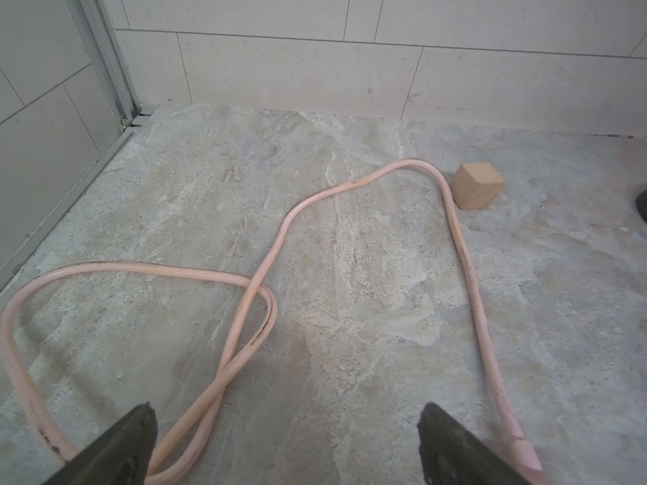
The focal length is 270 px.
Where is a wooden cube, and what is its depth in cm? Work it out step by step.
Location: (478, 191)
Edge pixels: (457, 206), (491, 165)
Size in pixels = √((491 - 457)² + (206 - 165)²) = 53 px
Actual size ≈ 4.9 cm
Distance = focal length × actual size / size in pixels = 270 × 4.9 / 53 = 25.0 cm
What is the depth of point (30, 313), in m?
0.183
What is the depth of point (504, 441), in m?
0.150
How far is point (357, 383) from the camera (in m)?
0.163
